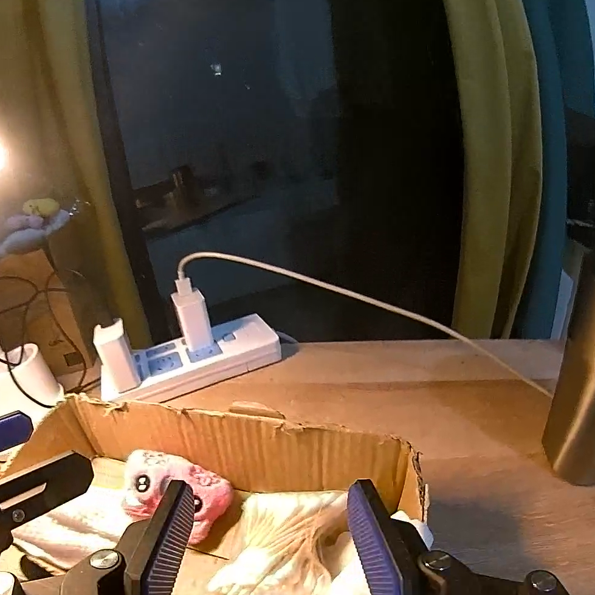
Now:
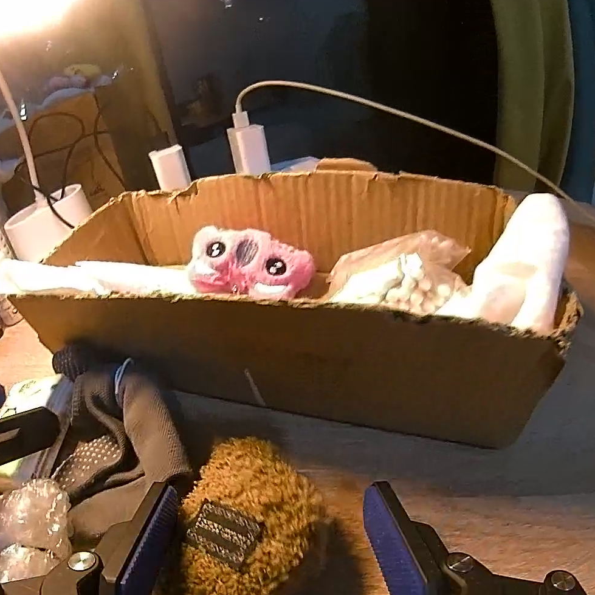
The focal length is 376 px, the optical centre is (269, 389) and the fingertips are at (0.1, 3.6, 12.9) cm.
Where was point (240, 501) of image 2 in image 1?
out of view
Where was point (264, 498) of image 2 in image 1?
out of view
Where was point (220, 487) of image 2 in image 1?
out of view
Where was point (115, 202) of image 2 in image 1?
[60, 404]
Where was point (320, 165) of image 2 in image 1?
[232, 409]
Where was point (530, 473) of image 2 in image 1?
out of view
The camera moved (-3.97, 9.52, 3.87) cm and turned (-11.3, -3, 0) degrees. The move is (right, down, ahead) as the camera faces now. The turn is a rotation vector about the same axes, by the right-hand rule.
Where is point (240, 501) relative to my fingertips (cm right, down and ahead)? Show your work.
Same point in image 1: out of view, so can't triangulate
Estimated depth ≈ 10.9 cm
Right of the camera ≈ -0.9 cm
Down from the camera ≈ 3.4 cm
From the fingertips = (right, down, depth) - fingertips = (-0.9, 3.4, 10.9) - (0.1, 3.6, 12.9) = (-1.0, -0.2, -2.0) cm
Between the fingers? yes
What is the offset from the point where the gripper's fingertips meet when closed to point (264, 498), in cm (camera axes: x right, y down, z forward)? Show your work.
Same point in image 1: out of view, so can't triangulate
Estimated depth ≈ 11.0 cm
Right of the camera = (x - centre x) · depth / focal length = (264 - 269) · 11.0 / 376 = -0.1 cm
Down from the camera = (y - centre y) · depth / focal length = (498 - 389) · 11.0 / 376 = 3.2 cm
From the fingertips = (right, down, depth) - fingertips = (-0.1, 3.2, 11.0) - (0.1, 3.6, 12.9) = (-0.2, -0.4, -1.9) cm
Between the fingers? yes
